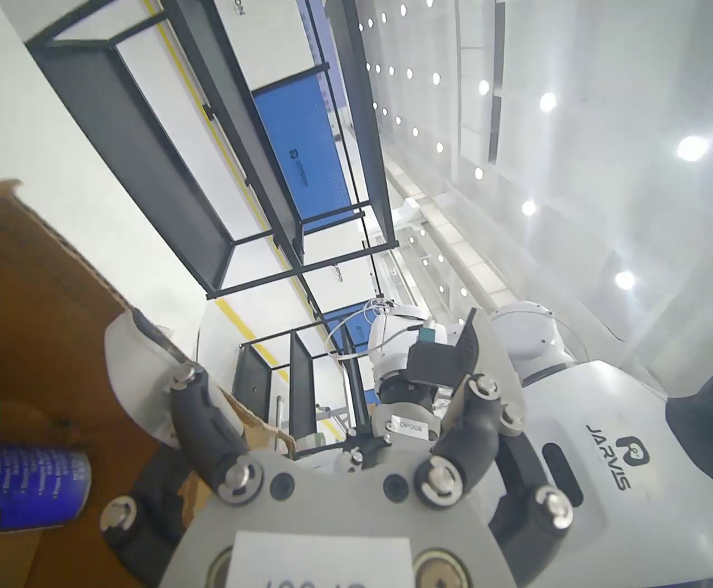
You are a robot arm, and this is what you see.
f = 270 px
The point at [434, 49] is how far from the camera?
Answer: 430.6 cm
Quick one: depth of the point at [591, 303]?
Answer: 393.5 cm
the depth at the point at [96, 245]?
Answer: 36.0 cm
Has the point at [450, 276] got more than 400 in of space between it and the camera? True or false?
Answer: false
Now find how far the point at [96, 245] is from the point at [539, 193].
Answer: 559.1 cm
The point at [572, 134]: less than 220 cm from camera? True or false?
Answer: false
